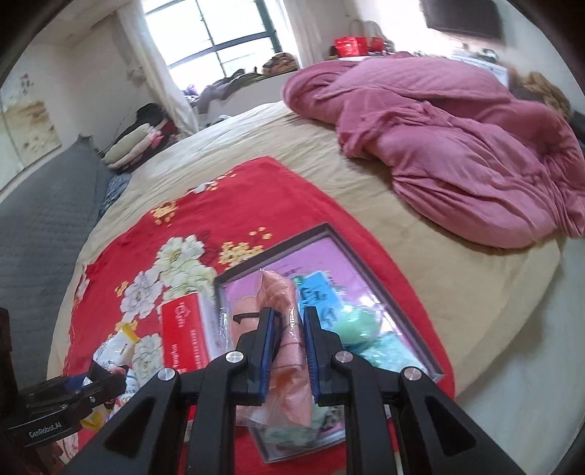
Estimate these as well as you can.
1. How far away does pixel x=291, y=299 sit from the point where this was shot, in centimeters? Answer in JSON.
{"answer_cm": 11.8}
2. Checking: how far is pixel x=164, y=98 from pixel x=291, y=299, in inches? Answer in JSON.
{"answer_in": 105.5}
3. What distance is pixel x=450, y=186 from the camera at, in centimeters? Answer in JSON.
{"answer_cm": 29.8}
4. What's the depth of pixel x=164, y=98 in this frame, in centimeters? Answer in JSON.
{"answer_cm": 167.7}
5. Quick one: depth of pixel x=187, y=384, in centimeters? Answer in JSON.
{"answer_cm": 6.2}
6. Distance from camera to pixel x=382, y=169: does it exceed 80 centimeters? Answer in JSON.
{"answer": false}
